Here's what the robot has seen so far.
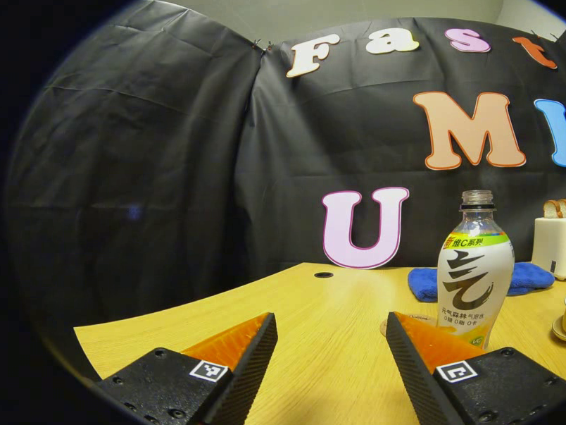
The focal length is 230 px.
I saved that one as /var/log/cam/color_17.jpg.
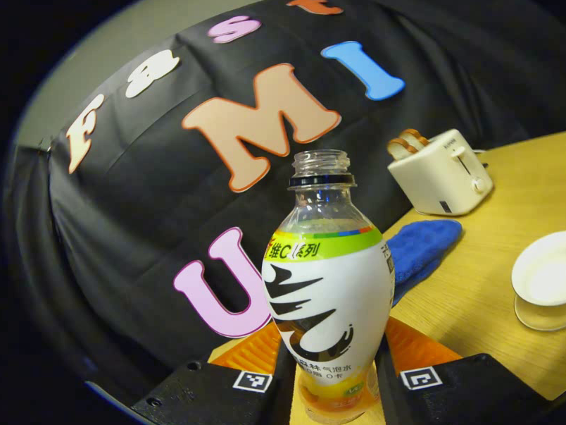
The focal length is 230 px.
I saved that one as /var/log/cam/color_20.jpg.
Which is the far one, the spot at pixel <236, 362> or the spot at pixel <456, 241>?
spot at pixel <456, 241>
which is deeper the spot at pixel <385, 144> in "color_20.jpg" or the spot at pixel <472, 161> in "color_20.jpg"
spot at pixel <385, 144> in "color_20.jpg"
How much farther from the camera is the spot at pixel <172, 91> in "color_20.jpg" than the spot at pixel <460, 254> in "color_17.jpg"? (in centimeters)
48.6
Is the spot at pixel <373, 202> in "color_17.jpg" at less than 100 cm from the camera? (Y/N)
Y
